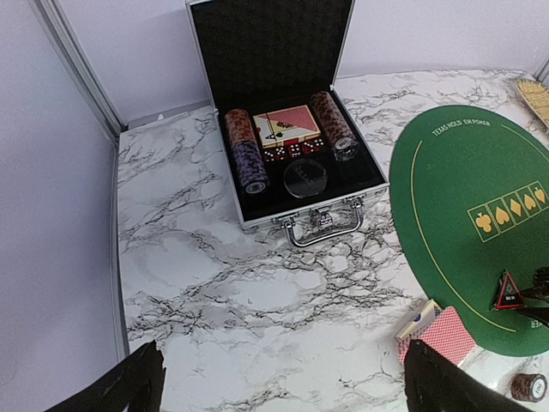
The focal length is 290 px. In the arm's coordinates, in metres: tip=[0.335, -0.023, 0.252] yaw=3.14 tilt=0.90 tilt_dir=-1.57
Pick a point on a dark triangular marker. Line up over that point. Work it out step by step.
Dark triangular marker: pixel (508, 298)
Where the gripper would land: (285, 352)
Offset right in the image ≈ 0.328 m
Offset up in the image ≈ 0.034 m
Image right, in the arm's axes = (cos(yaw), sin(yaw)) = (cos(3.14), sin(3.14)) = (-1.000, 0.002)
Image up, in the arm's axes = (-sin(yaw), cos(yaw)) = (-0.002, -1.000)
Move = offset right × image right + offset up × image up = 0.328 × (-1.000, 0.002) + 0.034 × (-0.002, -1.000) = (-0.328, -0.033) m
Goal = tip + move = (0.335, -0.023) + (-0.328, -0.033) = (0.007, -0.056) m
Length of the move = √((-0.328)² + (-0.033)²) = 0.330 m
Lined up before moving (within 0.02 m)? 0.330 ≥ 0.02, so no
